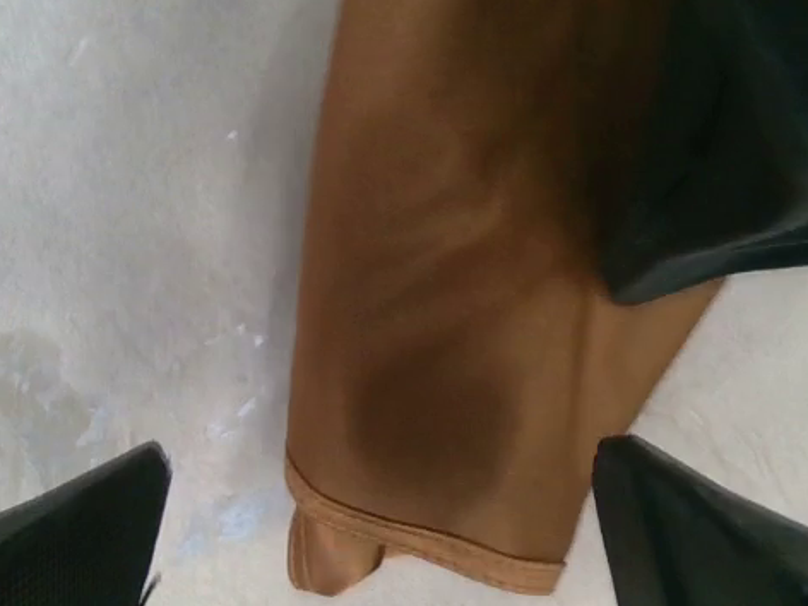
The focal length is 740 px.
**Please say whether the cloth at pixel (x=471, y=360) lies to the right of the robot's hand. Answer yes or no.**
yes

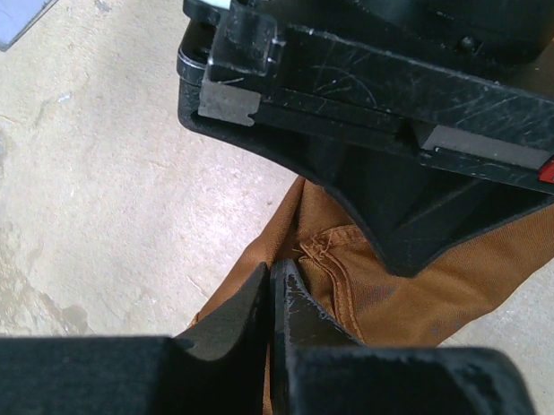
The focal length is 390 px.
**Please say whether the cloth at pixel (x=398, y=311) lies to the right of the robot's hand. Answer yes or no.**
yes

